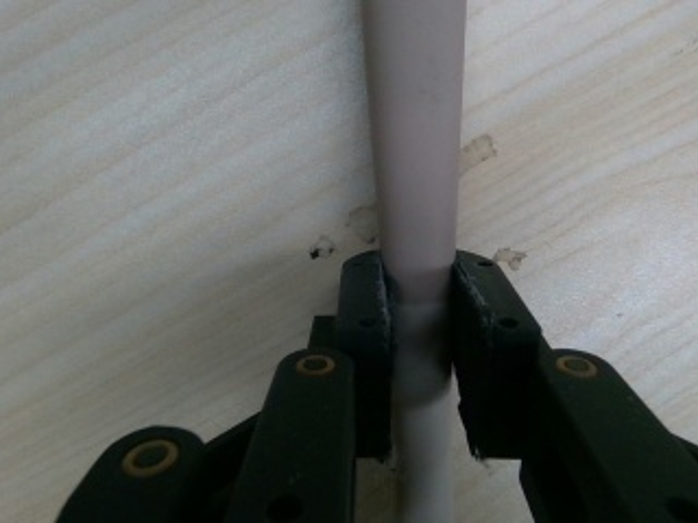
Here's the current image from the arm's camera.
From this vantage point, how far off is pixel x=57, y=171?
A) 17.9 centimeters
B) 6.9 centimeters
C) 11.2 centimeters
C

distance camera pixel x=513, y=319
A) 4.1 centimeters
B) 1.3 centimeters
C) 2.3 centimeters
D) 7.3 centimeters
D

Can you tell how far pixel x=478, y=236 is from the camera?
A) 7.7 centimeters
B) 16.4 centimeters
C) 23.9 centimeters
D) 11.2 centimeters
D

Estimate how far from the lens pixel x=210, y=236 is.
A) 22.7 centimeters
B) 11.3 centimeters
B

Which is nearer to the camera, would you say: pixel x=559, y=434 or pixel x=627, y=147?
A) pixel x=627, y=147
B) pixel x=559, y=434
B

